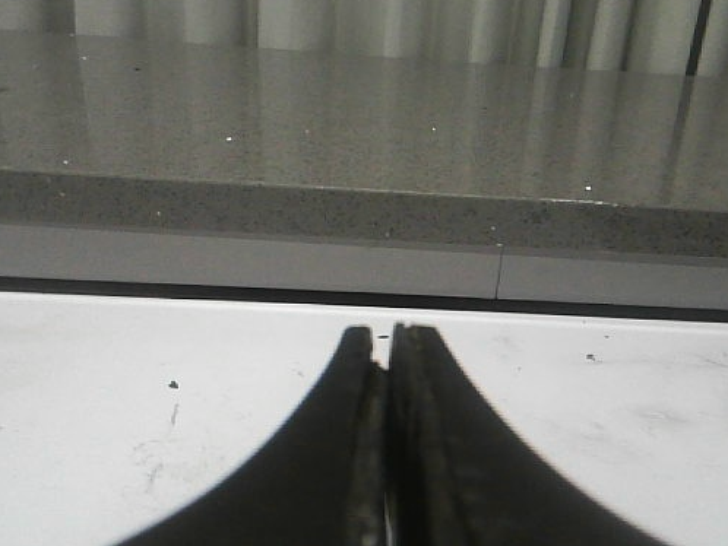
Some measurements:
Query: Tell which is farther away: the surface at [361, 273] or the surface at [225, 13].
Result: The surface at [225, 13]
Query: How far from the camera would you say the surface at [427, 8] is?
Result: Approximately 103.1cm
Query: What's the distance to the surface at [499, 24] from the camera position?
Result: Approximately 101.6cm
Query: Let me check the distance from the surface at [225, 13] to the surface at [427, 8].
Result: Approximately 29.8cm
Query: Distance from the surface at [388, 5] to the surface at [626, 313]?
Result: Approximately 63.5cm
